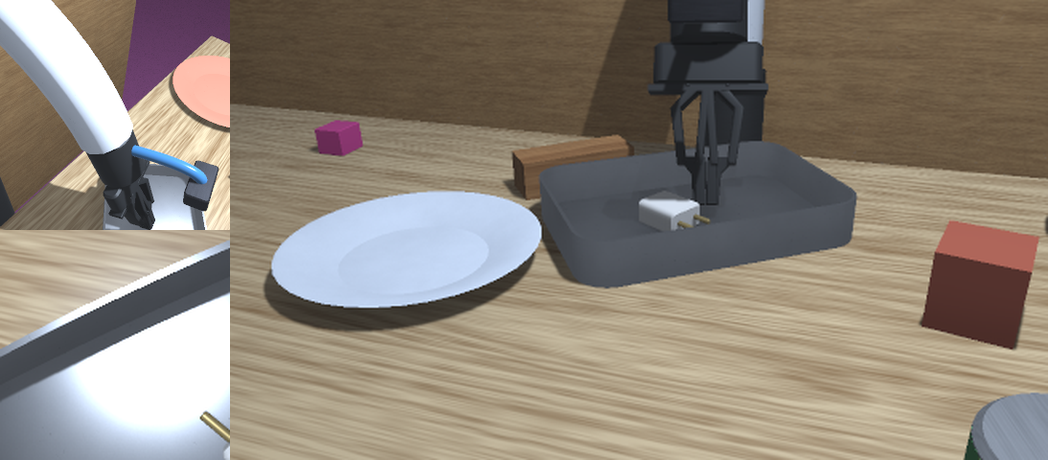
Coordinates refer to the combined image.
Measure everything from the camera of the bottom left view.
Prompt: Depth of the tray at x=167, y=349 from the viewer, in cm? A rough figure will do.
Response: It's about 17 centimetres away.

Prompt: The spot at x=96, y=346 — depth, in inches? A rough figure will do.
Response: 7 inches.

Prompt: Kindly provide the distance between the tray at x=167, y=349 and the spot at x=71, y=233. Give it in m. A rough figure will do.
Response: They're about 0.08 metres apart.

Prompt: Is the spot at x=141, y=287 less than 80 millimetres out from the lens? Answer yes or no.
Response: no

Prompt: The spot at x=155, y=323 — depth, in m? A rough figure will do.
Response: It's roughly 0.17 metres from the lens.

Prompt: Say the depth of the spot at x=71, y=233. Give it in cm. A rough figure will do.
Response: Roughly 20 centimetres from the viewpoint.

